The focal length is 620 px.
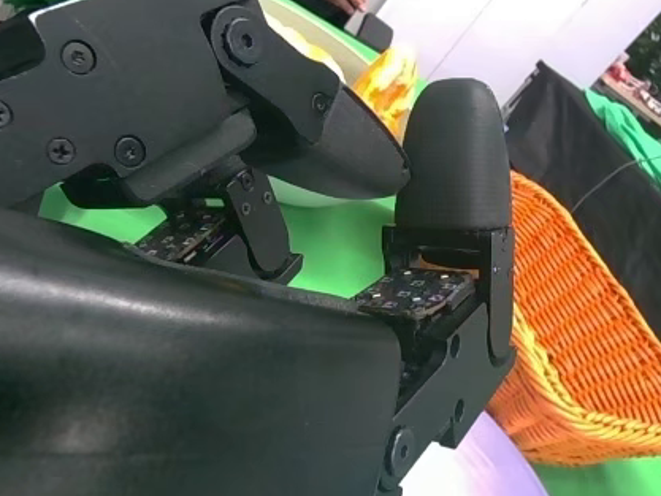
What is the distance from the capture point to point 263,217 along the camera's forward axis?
14.5cm

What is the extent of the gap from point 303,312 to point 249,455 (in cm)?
1.8

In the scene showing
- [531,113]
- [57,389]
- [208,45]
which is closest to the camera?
[57,389]

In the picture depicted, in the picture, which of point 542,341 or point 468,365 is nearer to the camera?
point 468,365

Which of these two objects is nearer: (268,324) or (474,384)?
(268,324)

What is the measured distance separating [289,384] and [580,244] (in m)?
0.520

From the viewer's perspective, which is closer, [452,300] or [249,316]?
[249,316]

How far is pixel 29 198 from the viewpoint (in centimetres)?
7.6

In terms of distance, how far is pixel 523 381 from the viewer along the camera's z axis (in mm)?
351

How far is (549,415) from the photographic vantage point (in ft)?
1.103

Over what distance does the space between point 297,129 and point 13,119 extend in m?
0.041

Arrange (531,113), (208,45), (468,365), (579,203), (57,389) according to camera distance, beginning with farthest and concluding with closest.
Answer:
(531,113), (579,203), (468,365), (208,45), (57,389)

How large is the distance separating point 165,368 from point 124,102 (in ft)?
0.122

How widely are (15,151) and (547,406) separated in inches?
12.53

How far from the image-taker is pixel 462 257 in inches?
5.18

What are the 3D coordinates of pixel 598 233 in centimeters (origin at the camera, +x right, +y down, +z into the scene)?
(47.5, -2.4, 105.0)

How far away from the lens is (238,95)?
0.095 meters

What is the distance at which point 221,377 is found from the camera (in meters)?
0.067

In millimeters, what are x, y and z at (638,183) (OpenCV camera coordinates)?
(531, -111, 1007)

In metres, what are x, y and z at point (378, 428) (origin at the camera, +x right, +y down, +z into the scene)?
(0.007, 0.025, 0.088)

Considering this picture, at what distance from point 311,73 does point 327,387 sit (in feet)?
0.170

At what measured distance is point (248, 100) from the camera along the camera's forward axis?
9.6 centimetres

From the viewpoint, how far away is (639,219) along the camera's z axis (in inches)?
38.94
